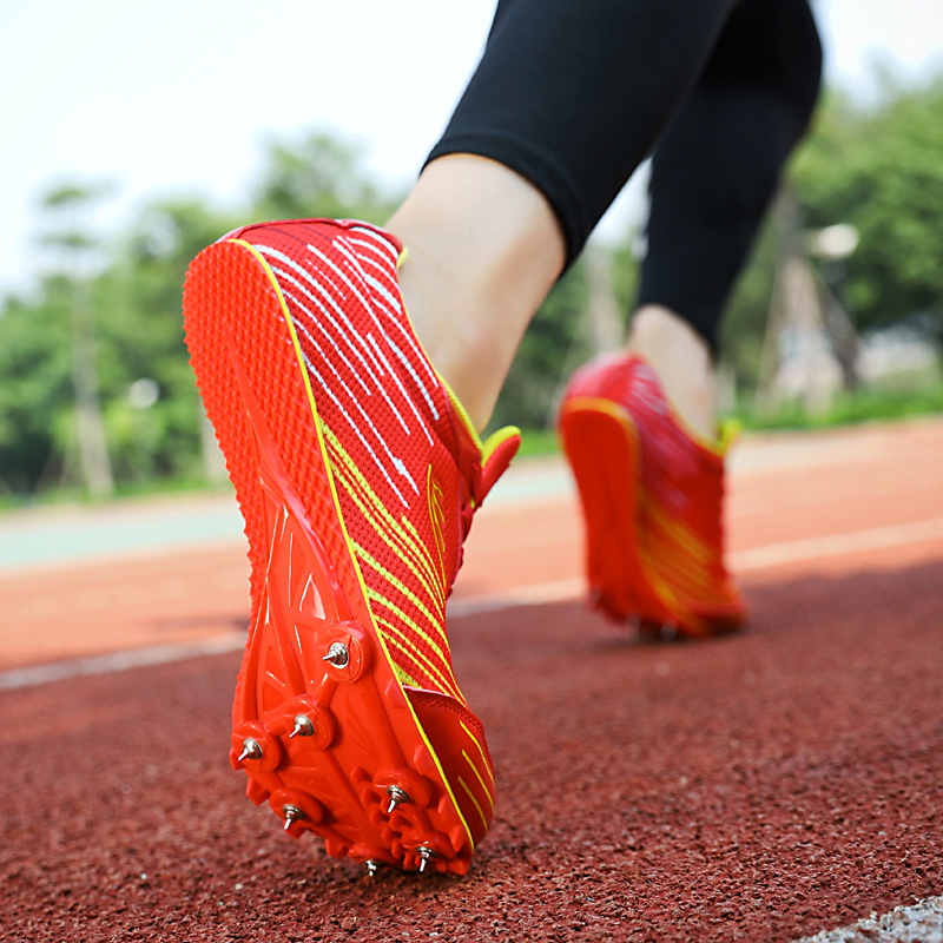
- Please work out how wide the red running spike shoe near (344, 541) is.
- Maybe 9 cm.
- What's the as-the-crow-flies distance from the red running spike shoe near (344, 541) to the red shoe sole near (307, 599)?
- It's about 3 cm.
- The red shoe sole near (307, 599) — real length?
- Roughly 24 cm at its longest.
- how long is the red running spike shoe near (344, 541) actually, not in the image
- I'd say 25 cm.
